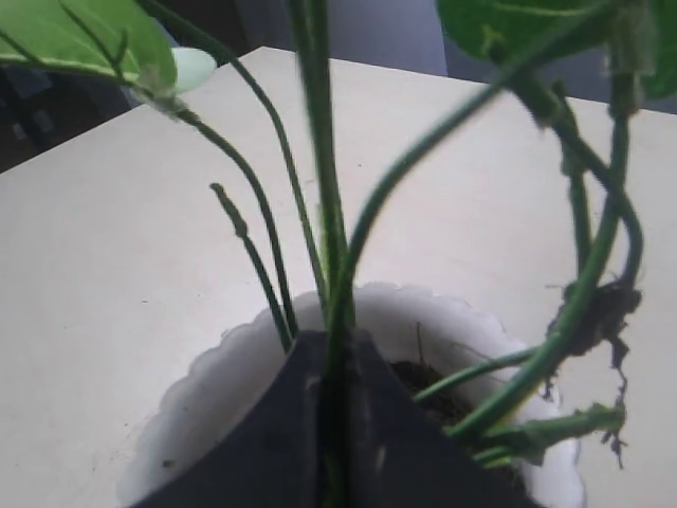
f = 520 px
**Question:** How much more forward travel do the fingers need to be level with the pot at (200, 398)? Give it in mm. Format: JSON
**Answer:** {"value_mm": 33}

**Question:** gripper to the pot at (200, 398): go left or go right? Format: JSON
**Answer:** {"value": "left"}

